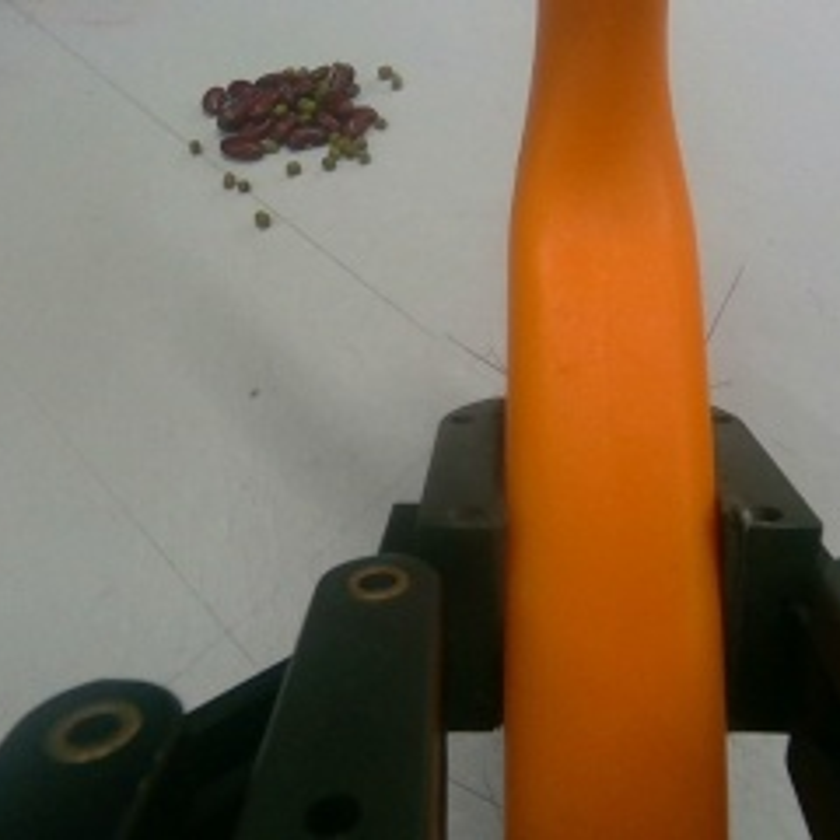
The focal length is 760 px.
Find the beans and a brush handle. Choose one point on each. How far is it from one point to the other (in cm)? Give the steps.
Beans: at (292, 110), depth ≈ 26.9 cm
Brush handle: at (614, 351), depth ≈ 8.7 cm
Offset across the image ≈ 13.7 cm
Depth offset = 26.9 − 8.7 = 18.2 cm
Total distance = √(offset across the image² + depth offset²) = √(13.7² + 18.2²) = 22.8 cm
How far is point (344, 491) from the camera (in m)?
0.197
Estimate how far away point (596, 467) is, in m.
0.082
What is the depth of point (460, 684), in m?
0.077
